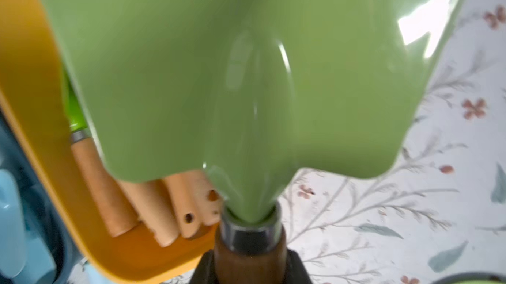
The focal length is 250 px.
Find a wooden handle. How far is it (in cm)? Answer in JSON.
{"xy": [119, 214], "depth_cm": 19.5}
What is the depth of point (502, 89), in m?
0.161
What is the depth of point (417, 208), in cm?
18.5
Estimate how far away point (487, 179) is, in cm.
17.0
